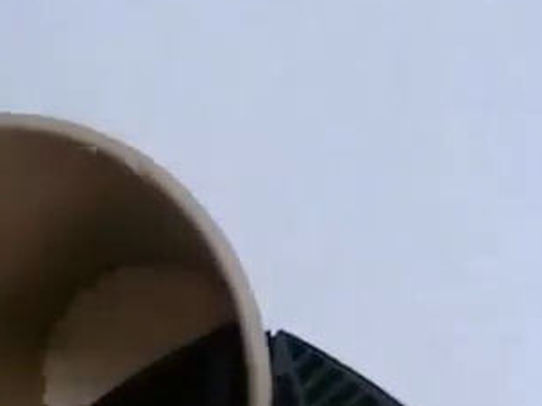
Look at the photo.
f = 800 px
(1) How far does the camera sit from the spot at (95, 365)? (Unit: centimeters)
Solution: 19.6 centimeters
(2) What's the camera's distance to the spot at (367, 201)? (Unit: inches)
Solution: 9.3 inches
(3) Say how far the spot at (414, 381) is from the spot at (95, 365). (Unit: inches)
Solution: 3.7 inches
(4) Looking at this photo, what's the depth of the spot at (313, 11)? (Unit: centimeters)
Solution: 23.6 centimeters
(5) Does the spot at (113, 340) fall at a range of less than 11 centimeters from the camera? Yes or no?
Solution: No
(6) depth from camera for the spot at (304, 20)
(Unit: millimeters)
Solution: 236 millimeters
